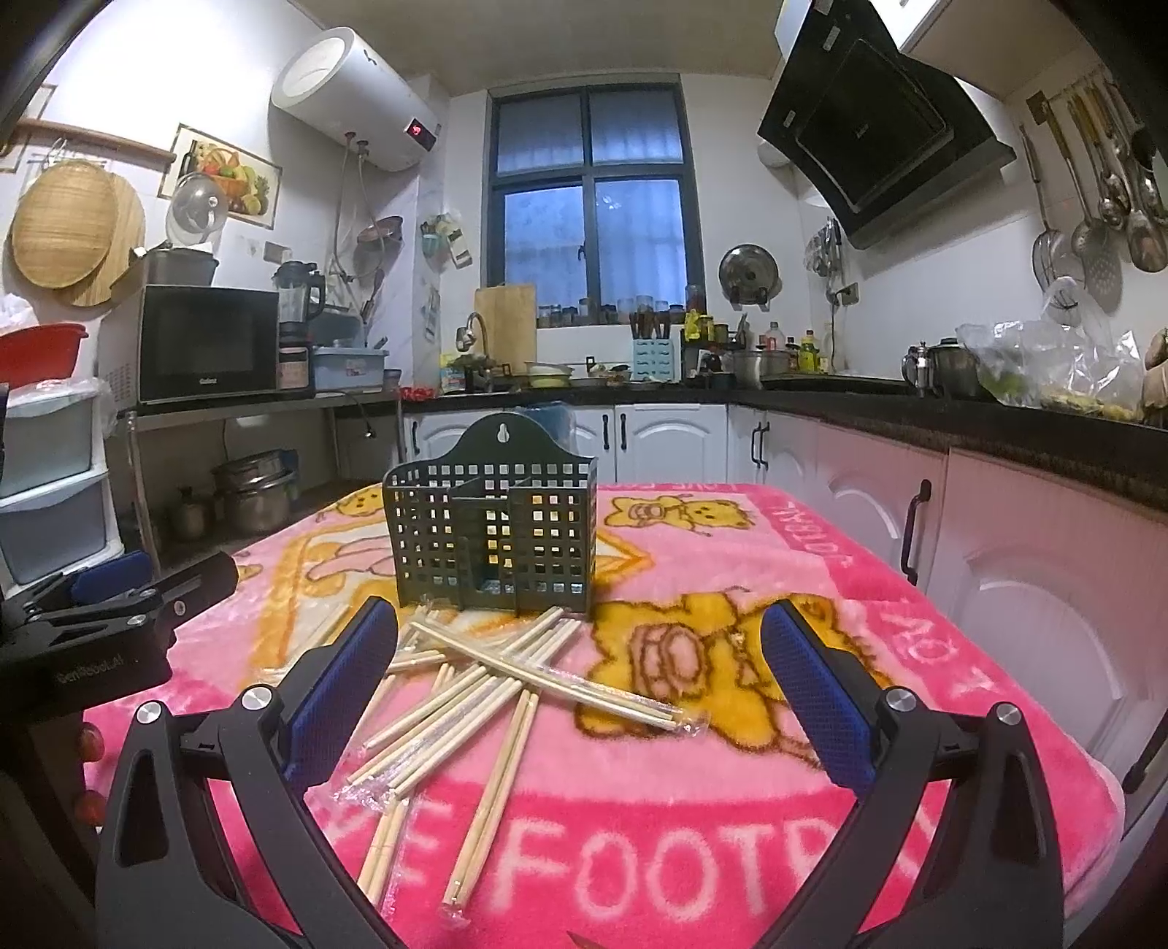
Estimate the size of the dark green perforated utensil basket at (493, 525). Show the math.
Physical size ≈ 17.5 cm
Edges: (487, 608), (491, 415)
Size in pixels = √((491 − 487)² + (608 − 415)²) = 193 px
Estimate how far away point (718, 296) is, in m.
1.976
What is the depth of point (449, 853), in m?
0.133
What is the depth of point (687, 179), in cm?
194.7
